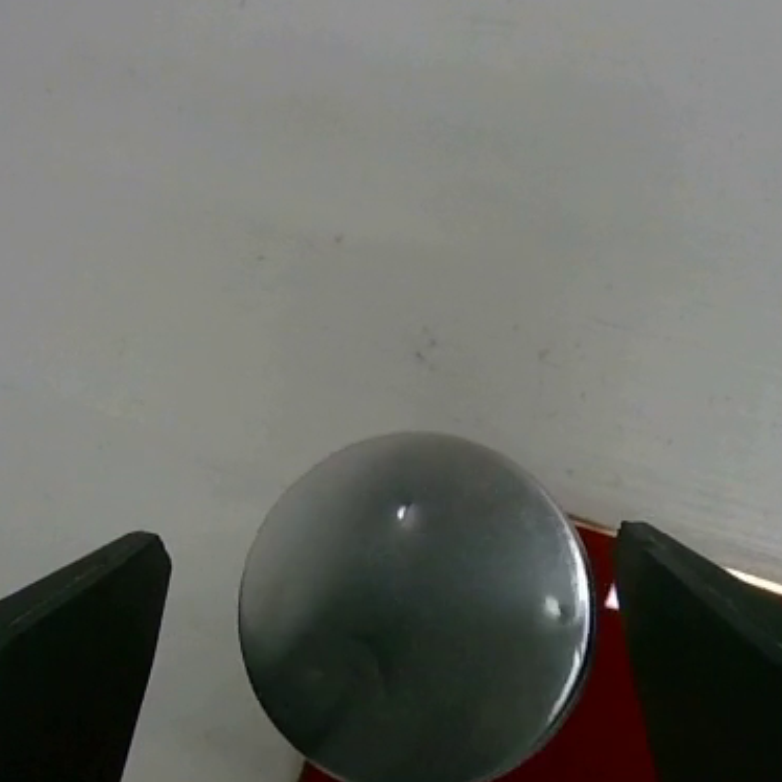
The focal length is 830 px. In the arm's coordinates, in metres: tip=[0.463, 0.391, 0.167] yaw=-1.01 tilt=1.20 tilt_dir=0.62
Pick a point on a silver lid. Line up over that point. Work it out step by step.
Silver lid: at (419, 611)
Going straight down, the gripper lands at: (388, 546)
Offset right in the picture ~ 0.008 m
Offset up in the picture ~ -0.014 m
Picture right, in the arm's axes = (cos(yaw), sin(yaw)) = (cos(-1.01), sin(-1.01)) = (0.532, -0.847)
Picture up, in the arm's axes = (-sin(yaw), cos(yaw)) = (0.847, 0.532)
Move = offset right * picture right + offset up * picture up = 0.008 * (0.532, -0.847) + (-0.014) * (0.847, 0.532) = (-0.008, -0.014) m
Target = tip + move = (0.463, 0.391) + (-0.008, -0.014) = (0.455, 0.377) m
Distance to move = sqrt((-0.008)**2 + (-0.014)**2) = 0.016 m
Lined up before moving (within 0.02 m)? 0.016 < 0.02, so yes
